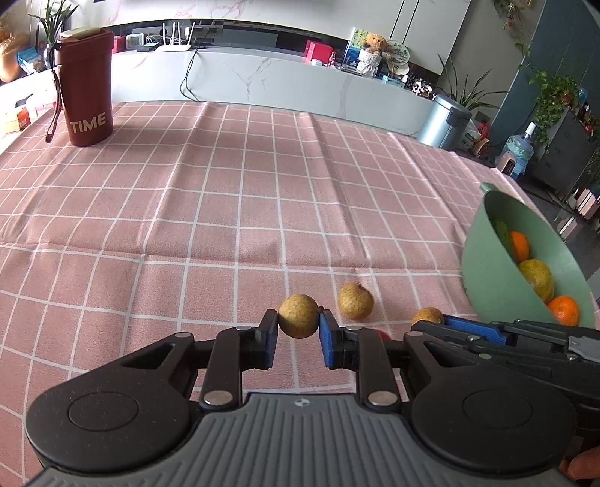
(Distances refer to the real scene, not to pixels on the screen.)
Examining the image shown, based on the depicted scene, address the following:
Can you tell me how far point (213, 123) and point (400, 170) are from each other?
0.936 feet

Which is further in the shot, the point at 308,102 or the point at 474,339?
the point at 308,102

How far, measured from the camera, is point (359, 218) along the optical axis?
28.5cm

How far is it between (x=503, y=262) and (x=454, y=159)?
42.0 centimetres

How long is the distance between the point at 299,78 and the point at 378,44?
57.2 centimetres

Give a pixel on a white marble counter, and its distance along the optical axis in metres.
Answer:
(262, 75), 1.301 metres

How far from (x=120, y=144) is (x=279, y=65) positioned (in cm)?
131.4

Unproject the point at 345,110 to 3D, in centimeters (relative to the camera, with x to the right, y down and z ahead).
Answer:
(26.5, -84.6, 153.2)

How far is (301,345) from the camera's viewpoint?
0.18 m

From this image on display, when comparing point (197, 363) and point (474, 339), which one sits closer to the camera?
point (197, 363)

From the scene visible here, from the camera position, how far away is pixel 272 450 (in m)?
0.04

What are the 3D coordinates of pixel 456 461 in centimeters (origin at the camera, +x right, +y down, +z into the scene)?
(3.0, 4.1, 3.6)

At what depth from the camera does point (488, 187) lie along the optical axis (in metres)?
0.26

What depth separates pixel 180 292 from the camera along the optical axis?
0.18 m

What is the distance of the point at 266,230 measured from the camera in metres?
0.24

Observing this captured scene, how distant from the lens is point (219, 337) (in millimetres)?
94

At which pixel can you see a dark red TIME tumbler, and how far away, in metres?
(87, 90), 0.222 metres

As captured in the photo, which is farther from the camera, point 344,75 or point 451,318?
point 344,75

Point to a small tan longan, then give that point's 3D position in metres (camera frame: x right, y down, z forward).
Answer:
(299,315), at (-0.001, 0.033, 0.137)

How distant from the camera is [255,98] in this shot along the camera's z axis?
139.8cm
